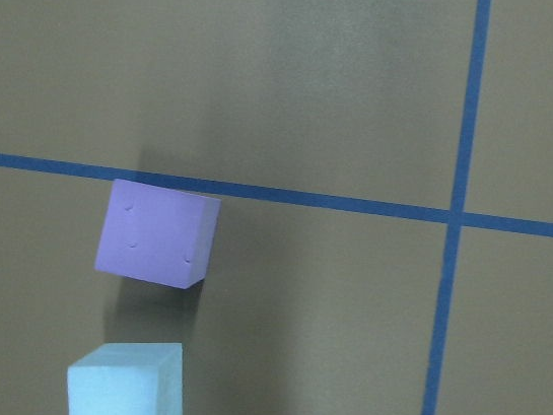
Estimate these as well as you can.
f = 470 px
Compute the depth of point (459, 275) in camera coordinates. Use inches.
About 13.7 inches from the camera.

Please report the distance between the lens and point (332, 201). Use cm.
About 35.3 centimeters from the camera.

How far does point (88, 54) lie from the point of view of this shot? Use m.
It's roughly 0.364 meters from the lens.

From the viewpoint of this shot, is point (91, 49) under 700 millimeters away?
yes

